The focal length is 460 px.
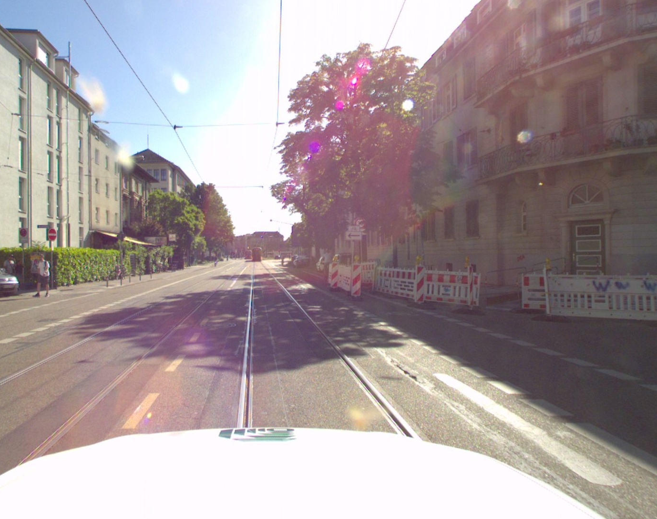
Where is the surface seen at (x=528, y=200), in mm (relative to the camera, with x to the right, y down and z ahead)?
(7436, -2256, 19363)

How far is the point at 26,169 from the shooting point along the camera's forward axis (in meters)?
28.3

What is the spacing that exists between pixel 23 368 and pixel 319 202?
29981mm

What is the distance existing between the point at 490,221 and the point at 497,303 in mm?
6720

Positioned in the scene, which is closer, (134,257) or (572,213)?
(572,213)

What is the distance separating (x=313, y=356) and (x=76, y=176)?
38296 millimetres

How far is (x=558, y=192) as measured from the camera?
1803cm

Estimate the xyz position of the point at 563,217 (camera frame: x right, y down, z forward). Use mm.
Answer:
(7968, -1462, 17803)

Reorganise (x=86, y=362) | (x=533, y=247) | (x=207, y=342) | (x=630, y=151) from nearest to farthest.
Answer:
(x=86, y=362), (x=207, y=342), (x=630, y=151), (x=533, y=247)

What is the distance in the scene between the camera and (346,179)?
82.2ft

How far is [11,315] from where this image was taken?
11.4m

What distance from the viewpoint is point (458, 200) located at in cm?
2471

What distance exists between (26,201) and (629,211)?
105ft

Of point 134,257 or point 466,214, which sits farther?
point 134,257

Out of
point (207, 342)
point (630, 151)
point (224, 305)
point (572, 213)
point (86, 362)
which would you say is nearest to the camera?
point (86, 362)

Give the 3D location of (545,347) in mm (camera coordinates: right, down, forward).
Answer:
(3391, 1393, 8214)

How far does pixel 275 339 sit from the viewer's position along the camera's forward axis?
8265mm

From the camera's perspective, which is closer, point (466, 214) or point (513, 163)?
point (513, 163)

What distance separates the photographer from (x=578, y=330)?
1026cm

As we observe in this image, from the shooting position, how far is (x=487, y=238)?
21926 mm

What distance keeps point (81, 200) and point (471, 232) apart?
108 feet

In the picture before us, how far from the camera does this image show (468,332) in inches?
375

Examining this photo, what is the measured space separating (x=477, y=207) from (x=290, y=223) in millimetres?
42784
